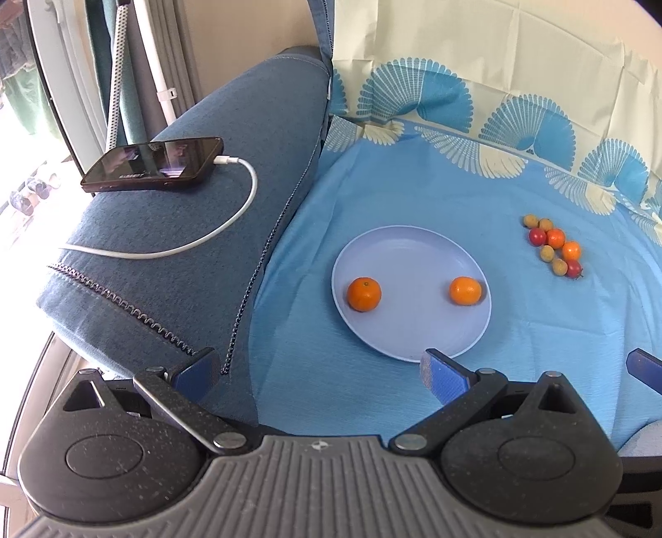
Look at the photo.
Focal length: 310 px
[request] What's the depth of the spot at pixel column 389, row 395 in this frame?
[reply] approximately 28.9 cm
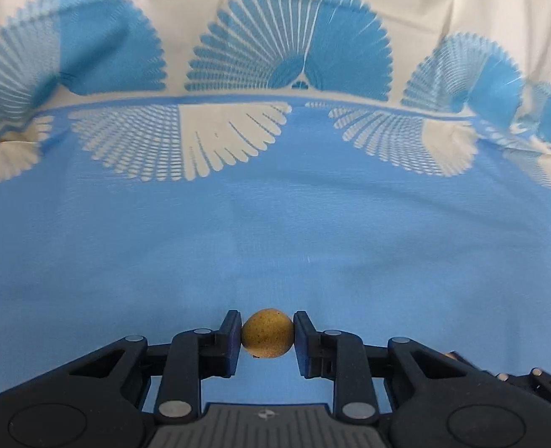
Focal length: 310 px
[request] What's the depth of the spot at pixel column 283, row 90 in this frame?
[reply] approximately 36.0 cm
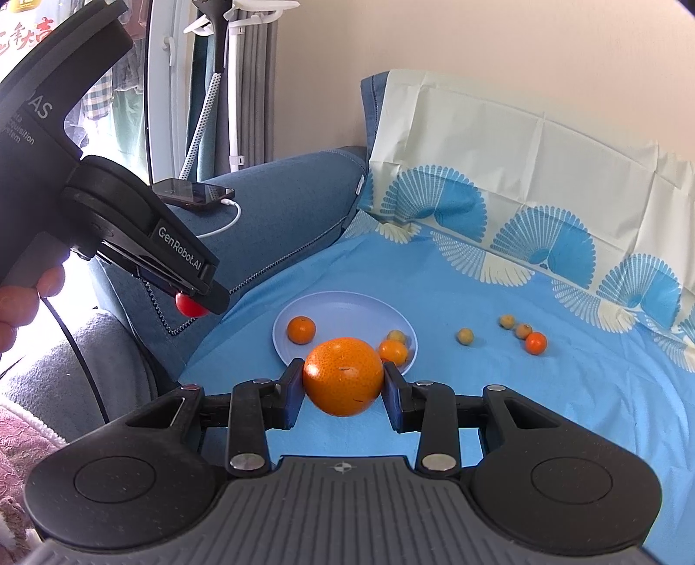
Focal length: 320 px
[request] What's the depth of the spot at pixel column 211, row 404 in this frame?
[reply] approximately 8.6 cm
